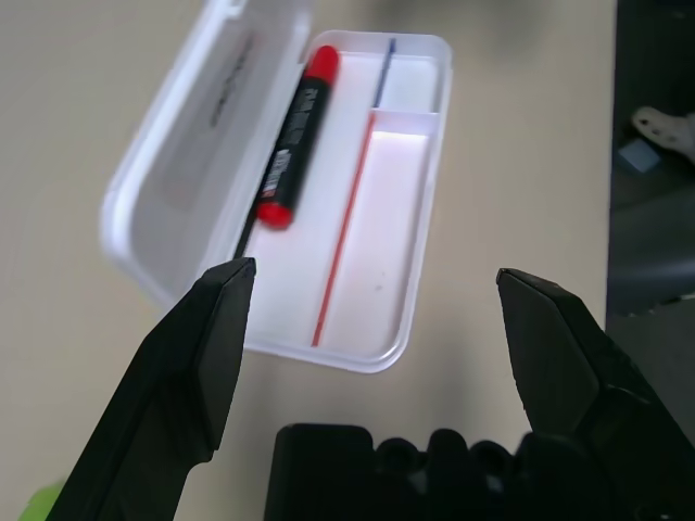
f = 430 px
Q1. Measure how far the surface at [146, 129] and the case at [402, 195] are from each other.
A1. It comes to 12.6 centimeters.

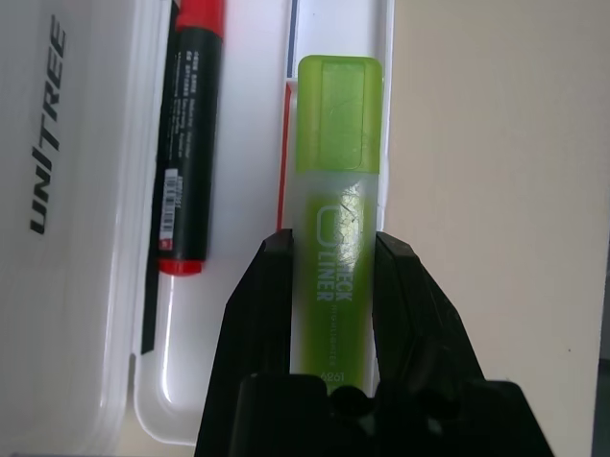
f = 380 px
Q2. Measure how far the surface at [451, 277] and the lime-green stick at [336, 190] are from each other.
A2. It comes to 6.6 centimeters.

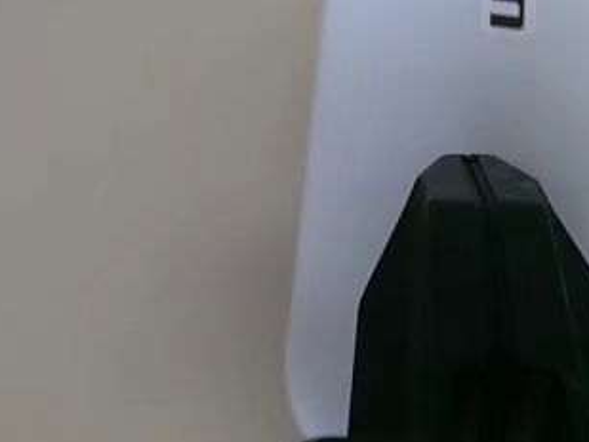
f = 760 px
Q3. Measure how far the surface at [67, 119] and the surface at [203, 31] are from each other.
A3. It comes to 4.1 centimeters.

